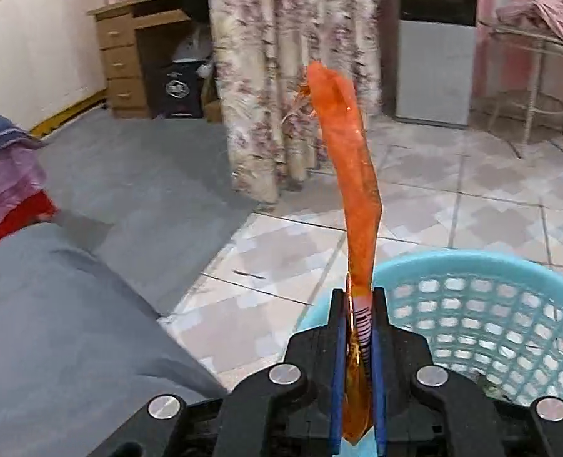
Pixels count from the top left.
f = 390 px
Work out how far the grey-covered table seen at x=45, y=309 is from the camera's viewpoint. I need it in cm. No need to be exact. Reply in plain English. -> From the lens, the grey-covered table seen at x=45, y=309 is about 31cm away.
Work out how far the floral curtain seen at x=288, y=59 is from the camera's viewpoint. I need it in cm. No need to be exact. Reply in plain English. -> From the lens, the floral curtain seen at x=288, y=59 is about 106cm away.
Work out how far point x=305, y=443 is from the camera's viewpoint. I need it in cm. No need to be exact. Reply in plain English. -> From the lens, point x=305, y=443 is about 6cm away.
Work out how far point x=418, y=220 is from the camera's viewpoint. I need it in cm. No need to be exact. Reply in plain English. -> From the lens, point x=418, y=220 is about 113cm away.
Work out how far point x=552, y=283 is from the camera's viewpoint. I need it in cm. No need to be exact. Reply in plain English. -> From the lens, point x=552, y=283 is about 25cm away.
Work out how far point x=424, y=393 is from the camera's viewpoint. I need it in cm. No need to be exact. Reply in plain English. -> From the lens, point x=424, y=393 is about 7cm away.
